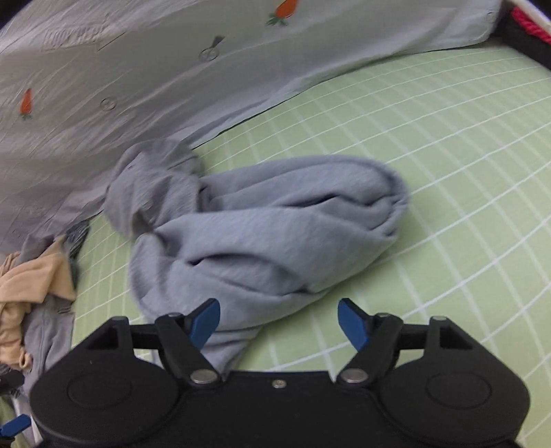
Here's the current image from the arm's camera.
<question>Find a green grid mat. Give the pixel, then the depth in cm. Answer in JSON.</question>
<answer>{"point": [447, 165], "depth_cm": 20.8}</answer>
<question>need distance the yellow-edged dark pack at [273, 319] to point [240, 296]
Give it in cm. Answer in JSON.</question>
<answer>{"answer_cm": null}</answer>
<question>For this image, is point [455, 121] less than 50 cm away from the camera? Answer in JSON.</question>
<answer>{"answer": true}</answer>
<question>From this vantage point, how far off is the crumpled grey garment at [261, 234] (cm)? Answer in JSON.</question>
<answer>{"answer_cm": 15.7}</answer>
